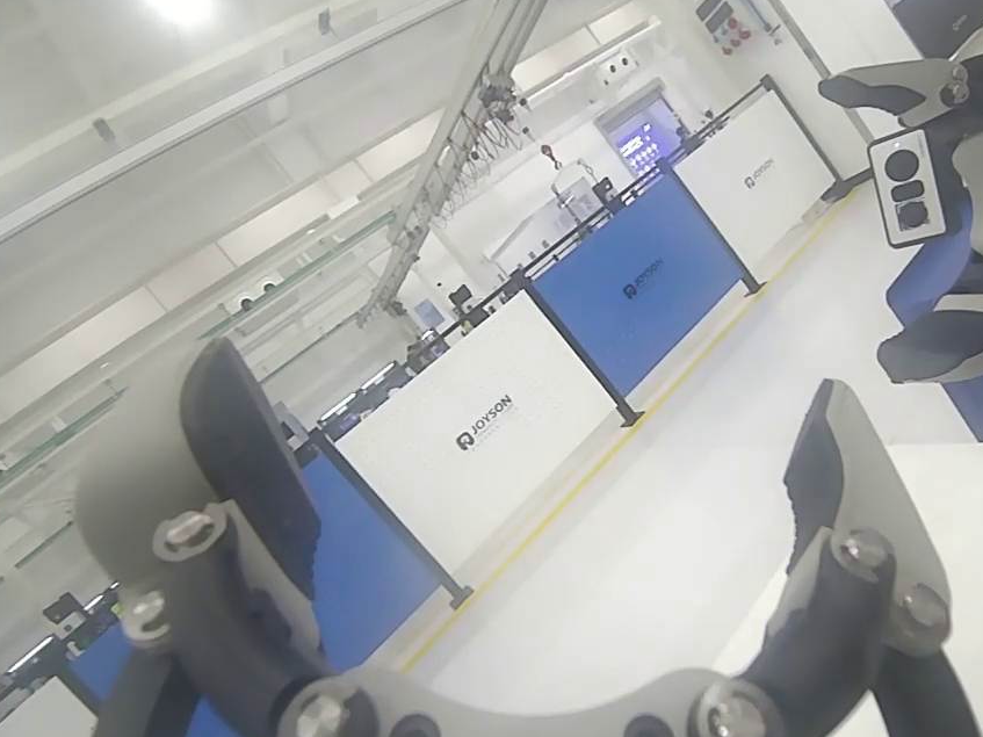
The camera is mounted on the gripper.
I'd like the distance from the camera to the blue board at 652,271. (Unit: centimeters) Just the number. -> 301.6
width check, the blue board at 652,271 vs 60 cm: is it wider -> Yep.
